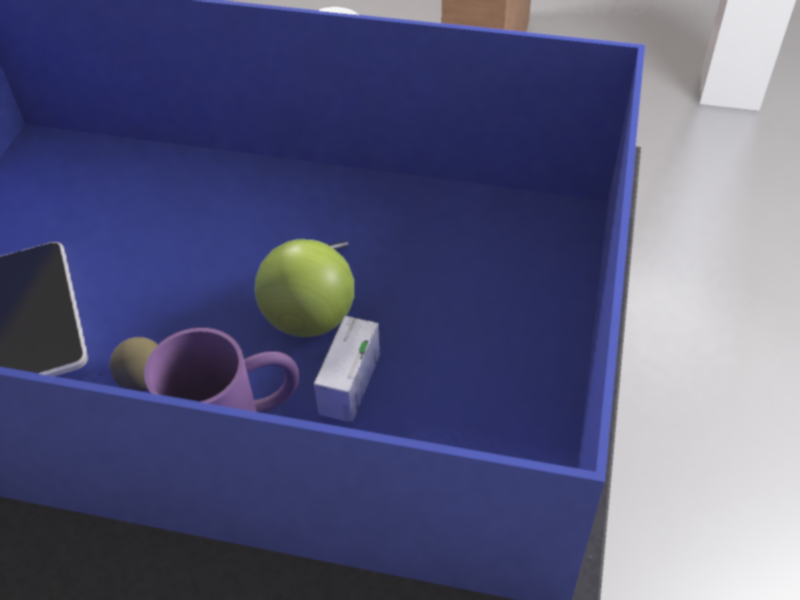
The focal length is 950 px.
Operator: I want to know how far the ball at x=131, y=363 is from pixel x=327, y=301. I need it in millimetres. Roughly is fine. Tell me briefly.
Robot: 156 millimeters or so.
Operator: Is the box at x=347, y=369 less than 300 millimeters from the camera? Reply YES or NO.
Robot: NO
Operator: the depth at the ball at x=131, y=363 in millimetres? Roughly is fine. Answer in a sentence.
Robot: It's roughly 723 millimeters from the lens.
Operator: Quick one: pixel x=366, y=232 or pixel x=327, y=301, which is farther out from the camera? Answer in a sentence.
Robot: Pixel x=366, y=232 is further away.
